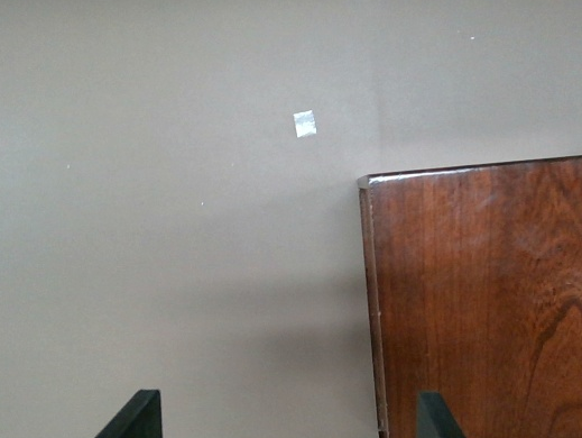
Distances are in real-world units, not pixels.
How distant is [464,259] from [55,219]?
0.512m

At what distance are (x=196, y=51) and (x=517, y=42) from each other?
15.43 inches

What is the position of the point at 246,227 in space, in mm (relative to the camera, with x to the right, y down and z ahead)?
(-56, 11, 562)

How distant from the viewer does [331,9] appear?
0.534 m

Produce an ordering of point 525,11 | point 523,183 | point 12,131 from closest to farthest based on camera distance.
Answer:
1. point 523,183
2. point 525,11
3. point 12,131

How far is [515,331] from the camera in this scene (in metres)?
0.338

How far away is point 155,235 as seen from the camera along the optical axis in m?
0.574

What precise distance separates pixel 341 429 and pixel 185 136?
43.5 cm

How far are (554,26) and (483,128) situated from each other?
0.475 ft

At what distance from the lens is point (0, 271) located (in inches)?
23.55

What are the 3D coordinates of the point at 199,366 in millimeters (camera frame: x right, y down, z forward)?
(-122, 197, 580)

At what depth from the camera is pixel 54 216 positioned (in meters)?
0.586

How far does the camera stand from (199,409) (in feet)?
1.914

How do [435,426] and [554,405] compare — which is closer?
[435,426]

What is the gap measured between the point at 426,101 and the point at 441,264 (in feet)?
0.874

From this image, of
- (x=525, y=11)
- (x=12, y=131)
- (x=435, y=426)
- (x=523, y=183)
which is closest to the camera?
(x=435, y=426)

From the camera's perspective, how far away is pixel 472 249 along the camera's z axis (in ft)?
1.106

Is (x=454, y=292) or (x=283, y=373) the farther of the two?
(x=283, y=373)

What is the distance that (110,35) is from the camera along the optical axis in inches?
22.14

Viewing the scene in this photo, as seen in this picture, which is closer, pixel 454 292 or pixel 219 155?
pixel 454 292

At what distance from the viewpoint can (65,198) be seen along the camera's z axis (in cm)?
58.2

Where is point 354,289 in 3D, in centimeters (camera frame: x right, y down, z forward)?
(8.3, 9.0, 55.4)

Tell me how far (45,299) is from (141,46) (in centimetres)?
35.4
